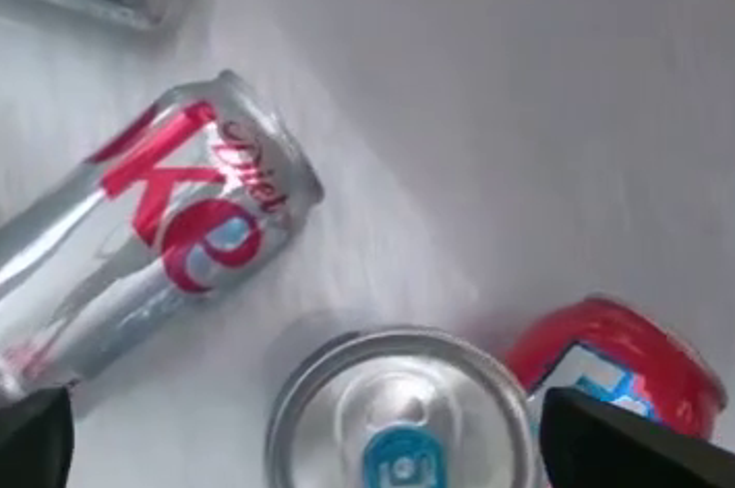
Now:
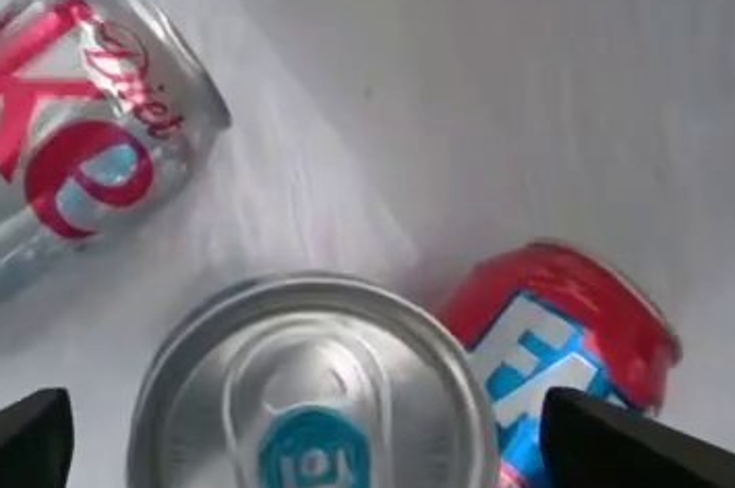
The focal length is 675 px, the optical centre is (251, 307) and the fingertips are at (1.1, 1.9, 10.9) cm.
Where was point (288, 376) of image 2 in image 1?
[383, 403]
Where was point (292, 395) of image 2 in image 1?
[387, 417]
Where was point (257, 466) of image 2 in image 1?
[360, 469]
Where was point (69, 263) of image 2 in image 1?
[187, 312]
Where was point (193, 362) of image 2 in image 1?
[312, 394]
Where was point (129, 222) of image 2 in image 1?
[237, 279]
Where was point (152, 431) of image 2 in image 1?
[283, 443]
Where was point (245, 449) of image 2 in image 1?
[351, 456]
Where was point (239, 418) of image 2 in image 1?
[347, 434]
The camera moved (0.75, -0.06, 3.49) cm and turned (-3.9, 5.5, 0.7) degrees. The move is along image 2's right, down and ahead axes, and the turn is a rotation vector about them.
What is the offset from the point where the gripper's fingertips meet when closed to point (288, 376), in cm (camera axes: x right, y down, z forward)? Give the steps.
In image 1: (383, 403)
Lens distortion: small
Corrected for the turn = (383, 403) rotated by (3.9, -5.5, -0.7) degrees = (317, 354)
Shift in x = 317 - 288 = 29 px
Pixels from centre = 317 - 251 = 66 px
Depth = (focal length * move right - pixels from centre * move ahead) / shift = (675 * 0.75 - 66 * 3.49) / 29 = (506.25 - 230.34) / 29 = 275.91 / 29 = 9.5 cm
Right of the camera = (x - centre x) * depth / focal length = (288 - 251) * 9.5 / 675 = 0.5 cm
Down from the camera = (y - centre y) * depth / focal length = (376 - 307) * 9.5 / 675 = 1.0 cm
Offset = (right, down, depth) - fingertips = (0.5, 1.0, 9.5) - (1.1, 1.9, 10.9) = (-0.6, -0.9, -1.4) cm
Between the fingers? maybe
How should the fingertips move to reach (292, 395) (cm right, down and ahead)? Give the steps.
In image 1: (387, 417)
Lens distortion: small
Corrected for the turn = (387, 417) rotated by (3.9, -5.5, -0.7) degrees = (321, 368)
Shift in x = 321 - 292 = 29 px
Pixels from centre = 321 - 251 = 70 px
Depth = (focal length * move right - pixels from centre * move ahead) / shift = (675 * 0.75 - 70 * 3.49) / 29 = (506.25 - 244.3) / 29 = 261.95 / 29 = 9.0 cm
Right of the camera = (x - centre x) * depth / focal length = (292 - 251) * 9.0 / 675 = 0.5 cm
Down from the camera = (y - centre y) * depth / focal length = (395 - 307) * 9.0 / 675 = 1.2 cm
Offset = (right, down, depth) - fingertips = (0.5, 1.2, 9.0) - (1.1, 1.9, 10.9) = (-0.6, -0.7, -1.9) cm
Between the fingers? maybe
